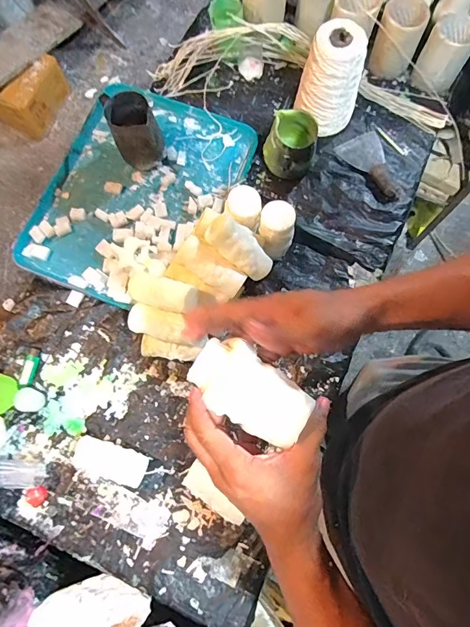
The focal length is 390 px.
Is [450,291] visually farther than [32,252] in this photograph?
No

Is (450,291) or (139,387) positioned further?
(139,387)

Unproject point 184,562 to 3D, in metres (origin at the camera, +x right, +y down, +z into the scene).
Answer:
(-0.080, 0.394, 0.624)

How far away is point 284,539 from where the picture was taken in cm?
34.2

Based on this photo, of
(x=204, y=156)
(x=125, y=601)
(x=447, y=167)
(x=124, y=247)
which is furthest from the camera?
(x=447, y=167)

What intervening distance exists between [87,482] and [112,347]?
0.755 ft

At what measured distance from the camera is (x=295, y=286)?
736 millimetres

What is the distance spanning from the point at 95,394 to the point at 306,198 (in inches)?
21.68

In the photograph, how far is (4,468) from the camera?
63.1 cm

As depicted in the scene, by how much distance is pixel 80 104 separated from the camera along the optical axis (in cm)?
187.7

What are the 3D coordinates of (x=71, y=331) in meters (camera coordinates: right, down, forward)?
(-0.302, 0.034, 0.728)

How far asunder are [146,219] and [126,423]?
0.386 m

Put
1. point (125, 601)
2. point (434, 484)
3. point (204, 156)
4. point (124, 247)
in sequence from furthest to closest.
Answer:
1. point (204, 156)
2. point (124, 247)
3. point (125, 601)
4. point (434, 484)

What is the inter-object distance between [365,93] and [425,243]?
0.856 m

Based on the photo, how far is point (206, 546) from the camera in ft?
2.066

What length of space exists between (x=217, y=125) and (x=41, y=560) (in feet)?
2.888

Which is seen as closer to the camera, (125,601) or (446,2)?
(125,601)

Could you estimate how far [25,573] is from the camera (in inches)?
24.74

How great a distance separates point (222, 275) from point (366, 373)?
0.962 ft

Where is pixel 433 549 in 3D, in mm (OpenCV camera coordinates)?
(127, 151, 252)

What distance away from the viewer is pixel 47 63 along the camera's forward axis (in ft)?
5.743

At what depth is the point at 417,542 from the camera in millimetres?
268

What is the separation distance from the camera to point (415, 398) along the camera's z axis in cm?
34.4
